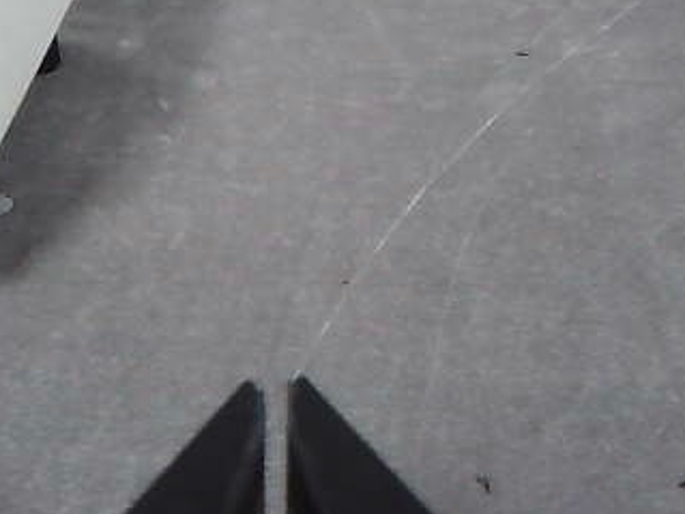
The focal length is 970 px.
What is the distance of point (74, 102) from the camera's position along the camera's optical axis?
41.0cm

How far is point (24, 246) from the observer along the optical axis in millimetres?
332

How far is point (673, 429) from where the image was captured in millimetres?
282

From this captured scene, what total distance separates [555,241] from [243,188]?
0.376ft

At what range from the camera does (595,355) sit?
11.92 inches

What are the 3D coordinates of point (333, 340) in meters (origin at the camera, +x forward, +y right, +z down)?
(0.302, -0.003, 0.026)

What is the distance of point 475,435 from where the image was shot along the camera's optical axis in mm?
276

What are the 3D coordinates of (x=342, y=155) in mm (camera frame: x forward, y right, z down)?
(383, 0, -40)

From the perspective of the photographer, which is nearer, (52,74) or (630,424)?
(630,424)

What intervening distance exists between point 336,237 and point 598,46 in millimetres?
198

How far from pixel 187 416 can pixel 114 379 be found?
0.027 meters

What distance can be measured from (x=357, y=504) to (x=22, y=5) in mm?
296

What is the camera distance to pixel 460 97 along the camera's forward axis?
42.2cm

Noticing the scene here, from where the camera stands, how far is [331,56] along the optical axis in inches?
17.73

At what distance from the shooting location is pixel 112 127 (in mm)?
393

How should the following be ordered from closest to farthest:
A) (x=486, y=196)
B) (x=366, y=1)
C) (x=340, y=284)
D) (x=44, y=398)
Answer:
(x=44, y=398) < (x=340, y=284) < (x=486, y=196) < (x=366, y=1)

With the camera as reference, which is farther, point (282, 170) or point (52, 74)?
point (52, 74)

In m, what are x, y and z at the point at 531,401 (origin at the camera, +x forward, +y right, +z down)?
(0.286, 0.054, 0.041)

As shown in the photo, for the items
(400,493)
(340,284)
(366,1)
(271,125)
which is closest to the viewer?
(400,493)

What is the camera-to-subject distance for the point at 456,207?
36.0 centimetres

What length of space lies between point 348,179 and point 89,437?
14.9 centimetres

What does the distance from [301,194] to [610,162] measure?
0.404 feet

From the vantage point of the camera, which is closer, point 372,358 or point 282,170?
point 372,358
